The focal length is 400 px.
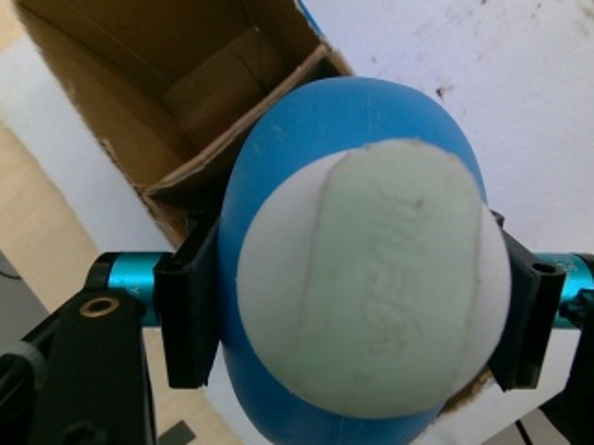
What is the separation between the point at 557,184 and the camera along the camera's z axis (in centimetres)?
31.3

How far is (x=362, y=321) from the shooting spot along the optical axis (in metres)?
0.06

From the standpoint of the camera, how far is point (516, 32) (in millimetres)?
307

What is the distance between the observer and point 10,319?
110.7 centimetres

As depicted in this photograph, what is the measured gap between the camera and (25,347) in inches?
2.70

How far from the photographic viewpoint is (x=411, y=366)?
61 mm

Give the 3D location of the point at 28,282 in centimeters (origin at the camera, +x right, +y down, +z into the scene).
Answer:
(-23.3, 5.3, 35.3)

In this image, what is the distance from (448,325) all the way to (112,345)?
0.169 ft

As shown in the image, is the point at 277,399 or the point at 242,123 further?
the point at 242,123

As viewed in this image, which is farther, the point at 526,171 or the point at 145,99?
the point at 526,171

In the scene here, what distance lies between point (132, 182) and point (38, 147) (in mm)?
254

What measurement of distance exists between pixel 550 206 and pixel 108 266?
33.3 centimetres

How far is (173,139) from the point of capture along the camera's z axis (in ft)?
0.86

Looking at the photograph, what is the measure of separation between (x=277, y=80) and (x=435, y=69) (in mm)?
124

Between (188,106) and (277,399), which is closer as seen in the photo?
(277,399)

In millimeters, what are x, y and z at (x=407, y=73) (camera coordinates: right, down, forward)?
(87, -118, 315)

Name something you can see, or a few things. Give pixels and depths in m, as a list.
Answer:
- box [180, 84]: 0.323 m
- bottle [357, 269]: 0.059 m

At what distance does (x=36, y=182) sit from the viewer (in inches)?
13.97
